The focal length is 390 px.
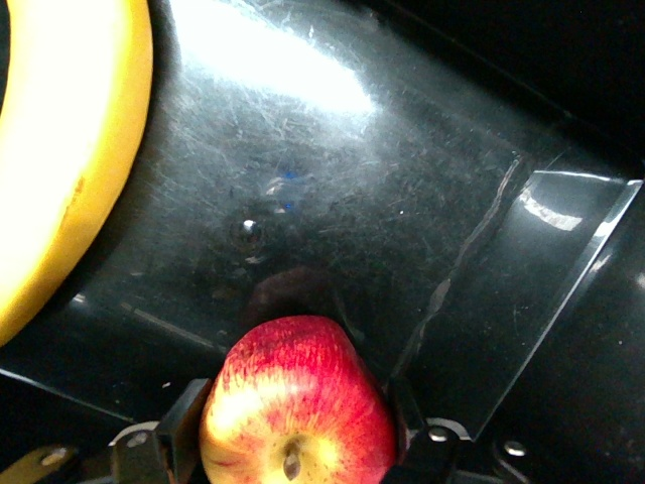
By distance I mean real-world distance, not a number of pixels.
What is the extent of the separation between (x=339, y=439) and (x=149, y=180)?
0.411ft

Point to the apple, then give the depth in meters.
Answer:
(297, 402), 0.128 meters

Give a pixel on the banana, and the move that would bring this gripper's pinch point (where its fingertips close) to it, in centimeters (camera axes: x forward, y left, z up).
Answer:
(60, 162), offset (-4.0, 7.5, 8.9)

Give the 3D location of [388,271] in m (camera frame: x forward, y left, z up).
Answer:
(0.179, -0.029, -0.012)

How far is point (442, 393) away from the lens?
7.70 inches

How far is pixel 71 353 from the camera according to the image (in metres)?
0.179

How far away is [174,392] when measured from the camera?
0.615 ft

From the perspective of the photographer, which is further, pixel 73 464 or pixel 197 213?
pixel 197 213

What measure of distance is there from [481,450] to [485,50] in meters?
0.144

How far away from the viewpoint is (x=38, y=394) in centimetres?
17.9

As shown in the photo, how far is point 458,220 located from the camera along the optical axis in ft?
0.576

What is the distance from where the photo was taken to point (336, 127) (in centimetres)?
16.4

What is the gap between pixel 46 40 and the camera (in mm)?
118

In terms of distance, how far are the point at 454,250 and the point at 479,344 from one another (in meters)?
0.050

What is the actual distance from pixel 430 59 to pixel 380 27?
2.4cm

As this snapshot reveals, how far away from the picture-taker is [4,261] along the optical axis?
131mm

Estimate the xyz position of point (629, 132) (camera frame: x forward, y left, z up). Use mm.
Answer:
(159, -125, 47)

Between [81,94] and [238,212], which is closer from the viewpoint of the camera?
[81,94]
